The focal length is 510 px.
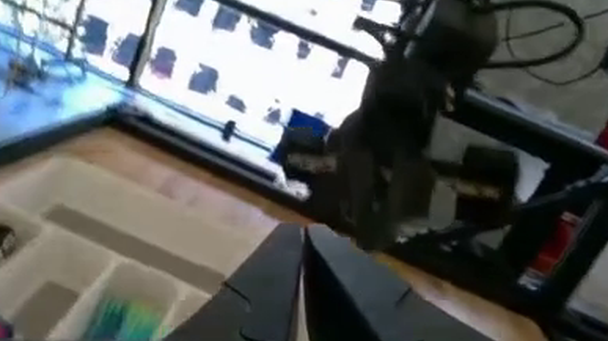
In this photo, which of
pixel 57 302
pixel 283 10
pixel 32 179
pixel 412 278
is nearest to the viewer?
pixel 57 302

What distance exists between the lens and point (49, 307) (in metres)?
0.36

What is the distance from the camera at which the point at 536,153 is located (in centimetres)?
120.3

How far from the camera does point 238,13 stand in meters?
3.11

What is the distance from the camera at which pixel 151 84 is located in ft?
10.93

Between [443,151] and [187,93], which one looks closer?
[443,151]

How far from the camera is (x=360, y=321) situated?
0.07m

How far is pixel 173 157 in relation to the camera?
0.80 meters

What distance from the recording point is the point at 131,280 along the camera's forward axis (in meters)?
0.41

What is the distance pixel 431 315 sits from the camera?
0.226 feet

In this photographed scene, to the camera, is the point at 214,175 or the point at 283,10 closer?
the point at 214,175

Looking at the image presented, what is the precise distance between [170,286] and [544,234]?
89.8cm

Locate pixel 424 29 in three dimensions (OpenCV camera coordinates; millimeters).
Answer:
(93, -110, 405)

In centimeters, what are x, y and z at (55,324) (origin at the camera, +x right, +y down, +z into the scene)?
(-17.7, 11.0, 34.6)

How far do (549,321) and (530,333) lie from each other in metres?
0.07

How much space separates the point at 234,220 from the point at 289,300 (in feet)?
2.06

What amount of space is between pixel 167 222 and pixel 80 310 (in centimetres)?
17.2

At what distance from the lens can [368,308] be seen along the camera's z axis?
69mm

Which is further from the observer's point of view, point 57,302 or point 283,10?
point 283,10

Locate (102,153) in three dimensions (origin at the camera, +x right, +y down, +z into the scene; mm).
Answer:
(-292, -25, 711)

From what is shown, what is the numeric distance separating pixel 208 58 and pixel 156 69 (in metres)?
0.38

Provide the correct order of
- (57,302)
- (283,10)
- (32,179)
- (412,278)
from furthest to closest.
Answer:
(283,10) > (412,278) > (32,179) > (57,302)

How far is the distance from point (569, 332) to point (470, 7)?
0.61 m
